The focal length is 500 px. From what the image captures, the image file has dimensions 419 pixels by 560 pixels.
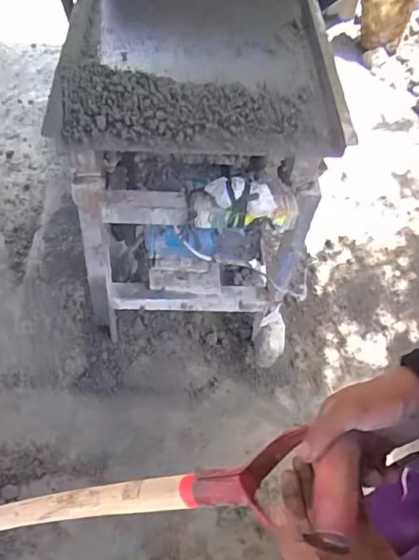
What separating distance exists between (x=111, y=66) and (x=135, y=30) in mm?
175

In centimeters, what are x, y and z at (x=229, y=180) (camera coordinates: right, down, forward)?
(4.1, -21.3, 109.3)

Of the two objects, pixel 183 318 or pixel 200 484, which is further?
pixel 183 318

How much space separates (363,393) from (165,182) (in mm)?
767

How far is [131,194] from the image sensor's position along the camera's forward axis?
1120 mm

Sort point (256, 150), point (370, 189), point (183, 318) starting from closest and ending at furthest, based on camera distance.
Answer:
point (256, 150), point (183, 318), point (370, 189)

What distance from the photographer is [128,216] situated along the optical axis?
1100mm

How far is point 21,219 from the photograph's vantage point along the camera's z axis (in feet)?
6.19

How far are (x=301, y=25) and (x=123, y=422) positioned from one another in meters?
1.09

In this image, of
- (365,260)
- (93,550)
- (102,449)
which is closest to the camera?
(93,550)

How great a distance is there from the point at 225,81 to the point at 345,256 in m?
1.12

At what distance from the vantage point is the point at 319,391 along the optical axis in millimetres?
1542

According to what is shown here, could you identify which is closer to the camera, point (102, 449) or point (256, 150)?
point (256, 150)

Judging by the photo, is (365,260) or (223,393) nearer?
(223,393)

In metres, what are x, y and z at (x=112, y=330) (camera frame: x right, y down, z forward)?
(-0.307, 0.162, 1.562)

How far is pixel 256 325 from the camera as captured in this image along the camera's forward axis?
158.7 centimetres

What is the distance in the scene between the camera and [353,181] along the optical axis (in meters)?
2.17

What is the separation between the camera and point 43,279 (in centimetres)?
170.5

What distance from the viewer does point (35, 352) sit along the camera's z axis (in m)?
1.51

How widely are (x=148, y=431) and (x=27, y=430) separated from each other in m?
0.34

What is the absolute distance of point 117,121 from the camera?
0.86 metres

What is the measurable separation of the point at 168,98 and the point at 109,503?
2.211ft

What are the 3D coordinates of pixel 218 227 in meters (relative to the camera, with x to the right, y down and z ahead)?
(0.019, -0.117, 1.157)
